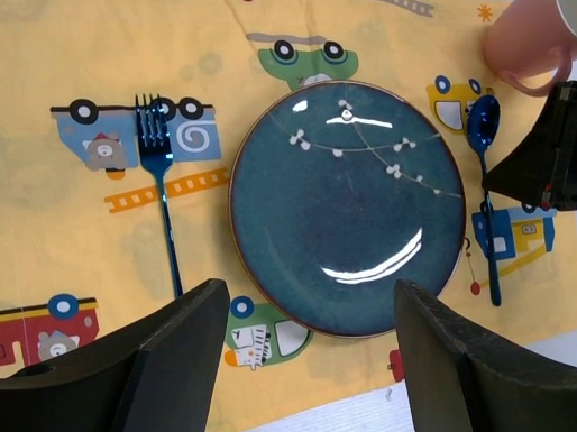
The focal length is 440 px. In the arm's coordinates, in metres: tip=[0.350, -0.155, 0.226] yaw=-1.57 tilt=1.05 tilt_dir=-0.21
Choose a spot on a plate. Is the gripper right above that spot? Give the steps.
Plate: pixel (348, 194)
Where the gripper would land: (224, 292)
Error right in the picture ≈ 0.103 m
Error up in the picture ≈ 0.084 m
Picture right, in the arm's axes = (cos(yaw), sin(yaw)) = (cos(-1.57), sin(-1.57)) = (0.001, -1.000)
Picture up, in the arm's axes = (-sin(yaw), cos(yaw)) = (1.000, 0.001)
Move = error right · picture right + error up · picture up = 0.103 · (0.001, -1.000) + 0.084 · (1.000, 0.001) = (0.084, -0.103) m
Goal = tip + move = (0.350, -0.155) + (0.084, -0.103) = (0.434, -0.258) m
Distance to move = √(0.084² + (-0.103)²) = 0.133 m
Lined up (within 0.02 m)? 0.133 ≥ 0.02, so no
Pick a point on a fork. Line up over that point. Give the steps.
Fork: pixel (154, 135)
Where the gripper would land: (224, 292)
Error right in the picture ≈ -0.057 m
Error up in the picture ≈ 0.119 m
Picture right, in the arm's axes = (cos(yaw), sin(yaw)) = (cos(-1.57), sin(-1.57)) = (0.001, -1.000)
Picture up, in the arm's axes = (-sin(yaw), cos(yaw)) = (1.000, 0.001)
Move = error right · picture right + error up · picture up = -0.057 · (0.001, -1.000) + 0.119 · (1.000, 0.001) = (0.119, 0.057) m
Goal = tip + move = (0.350, -0.155) + (0.119, 0.057) = (0.469, -0.098) m
Distance to move = √(0.119² + 0.057²) = 0.132 m
Lined up to begin with (within 0.02 m)? 0.132 ≥ 0.02, so no
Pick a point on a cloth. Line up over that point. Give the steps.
Cloth: pixel (66, 256)
Where the gripper would land: (224, 292)
Error right in the picture ≈ -0.111 m
Error up in the picture ≈ 0.025 m
Picture right, in the arm's axes = (cos(yaw), sin(yaw)) = (cos(-1.57), sin(-1.57)) = (0.001, -1.000)
Picture up, in the arm's axes = (-sin(yaw), cos(yaw)) = (1.000, 0.001)
Move = error right · picture right + error up · picture up = -0.111 · (0.001, -1.000) + 0.025 · (1.000, 0.001) = (0.025, 0.111) m
Goal = tip + move = (0.350, -0.155) + (0.025, 0.111) = (0.375, -0.044) m
Distance to move = √(0.025² + 0.111²) = 0.114 m
Lined up to begin with (within 0.02 m)? 0.114 ≥ 0.02, so no
